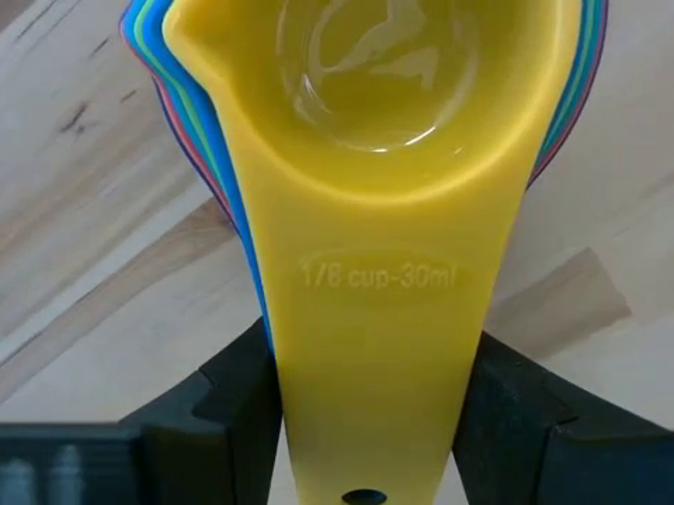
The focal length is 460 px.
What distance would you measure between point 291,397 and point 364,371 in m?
0.015

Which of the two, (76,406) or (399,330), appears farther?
(76,406)

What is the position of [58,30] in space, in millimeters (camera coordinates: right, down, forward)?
(-95, -76, 152)

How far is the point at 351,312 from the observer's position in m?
0.077

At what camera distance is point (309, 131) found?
75 millimetres

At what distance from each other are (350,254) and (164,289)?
11.8 cm

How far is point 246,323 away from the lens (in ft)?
0.560

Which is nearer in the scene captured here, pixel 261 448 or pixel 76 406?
pixel 261 448

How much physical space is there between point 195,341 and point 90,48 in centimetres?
11.0

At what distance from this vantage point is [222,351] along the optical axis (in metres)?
0.081

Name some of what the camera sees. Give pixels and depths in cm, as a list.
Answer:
- yellow top cup (384, 84): 7.4 cm

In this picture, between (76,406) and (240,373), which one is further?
(76,406)

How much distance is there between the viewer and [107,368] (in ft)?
0.574

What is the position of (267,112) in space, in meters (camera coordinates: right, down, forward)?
(-0.011, -0.022, 0.070)

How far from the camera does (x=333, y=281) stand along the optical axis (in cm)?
7.5

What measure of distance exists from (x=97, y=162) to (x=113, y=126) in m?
0.014

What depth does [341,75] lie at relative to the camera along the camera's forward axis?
7.4 cm

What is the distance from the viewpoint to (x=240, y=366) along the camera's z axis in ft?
0.246
